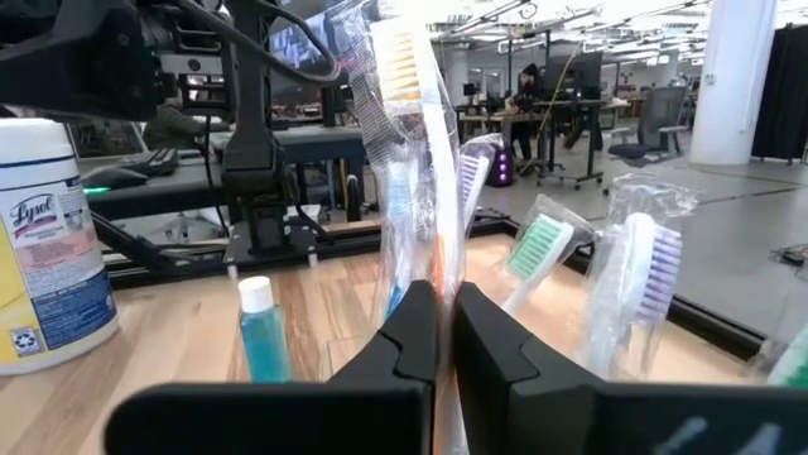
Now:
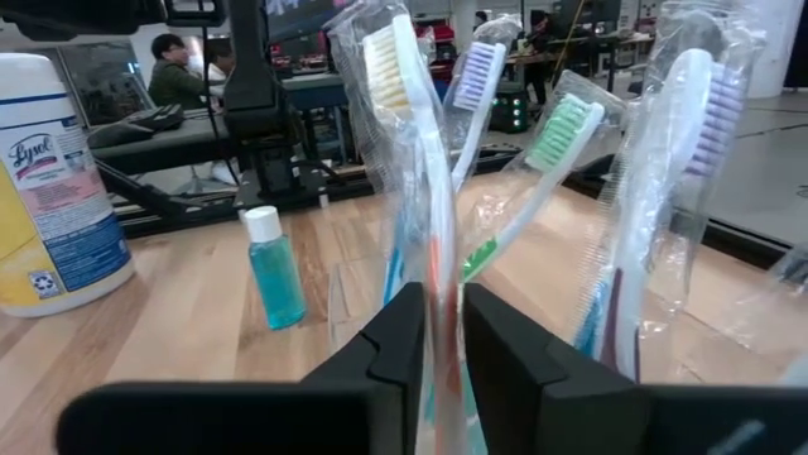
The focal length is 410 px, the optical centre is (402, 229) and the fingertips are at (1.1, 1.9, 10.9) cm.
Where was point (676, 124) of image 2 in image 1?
[625, 278]
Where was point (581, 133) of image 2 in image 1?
[554, 247]
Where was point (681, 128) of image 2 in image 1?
[629, 282]
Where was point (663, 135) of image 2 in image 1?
[616, 284]
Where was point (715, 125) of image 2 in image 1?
[657, 278]
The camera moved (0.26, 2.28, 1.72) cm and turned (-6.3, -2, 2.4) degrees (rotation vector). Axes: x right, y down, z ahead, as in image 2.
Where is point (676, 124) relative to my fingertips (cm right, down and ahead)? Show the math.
Match in image 1: (625, 278)
Lens distortion: small
Corrected for the turn = (625, 278) rotated by (6.3, 2, -2.4) degrees = (643, 223)
Parallax in y = 223 - 124 = 99 px
Pixels from centre = 223 - 229 = -6 px
Depth = (focal length · move down - pixels from centre · move ahead) / parallax = (410 · 2.28 - (-6) · 1.72) / 99 = (934.8 - (-10.32)) / 99 = 945.12 / 99 = 9.5 cm
Right of the camera = (x - centre x) · depth / focal length = (676 - 402) · 9.5 / 410 = 6.3 cm
Down from the camera = (y - centre y) · depth / focal length = (124 - 229) · 9.5 / 410 = -2.4 cm
Offset = (right, down, depth) - fingertips = (6.3, -2.4, 9.5) - (1.1, 1.9, 10.9) = (5.2, -4.3, -1.4) cm
Would the fingertips close on that exact spot? no
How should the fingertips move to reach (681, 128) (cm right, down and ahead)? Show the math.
Match in image 1: (629, 282)
Lens distortion: small
Corrected for the turn = (629, 282) rotated by (6.3, 2, -2.4) degrees = (648, 227)
Parallax in y = 227 - 128 = 99 px
Pixels from centre = 227 - 229 = -2 px
Depth = (focal length · move down - pixels from centre · move ahead) / parallax = (410 · 2.28 - (-2) · 1.72) / 99 = (934.8 - (-3.44)) / 99 = 938.24 / 99 = 9.5 cm
Right of the camera = (x - centre x) · depth / focal length = (681 - 402) · 9.5 / 410 = 6.5 cm
Down from the camera = (y - centre y) · depth / focal length = (128 - 229) · 9.5 / 410 = -2.3 cm
Offset = (right, down, depth) - fingertips = (6.5, -2.3, 9.5) - (1.1, 1.9, 10.9) = (5.4, -4.2, -1.4) cm
Would the fingertips close on that exact spot? no
